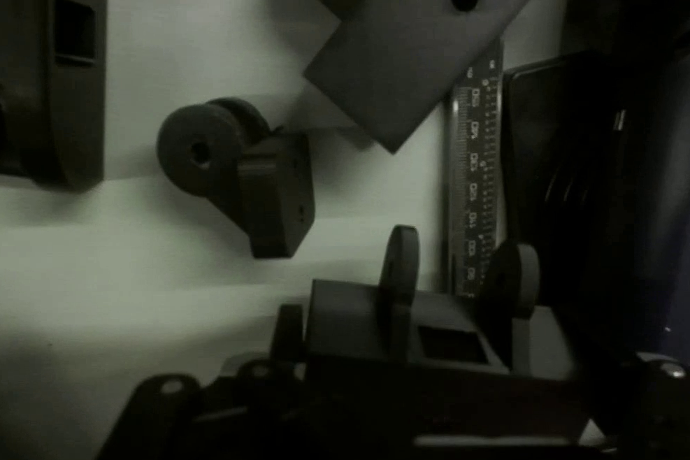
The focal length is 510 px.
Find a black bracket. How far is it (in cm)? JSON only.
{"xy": [240, 165], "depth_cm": 13.2}
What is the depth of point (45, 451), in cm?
19.8
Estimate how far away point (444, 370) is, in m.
0.125
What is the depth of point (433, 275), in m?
0.189
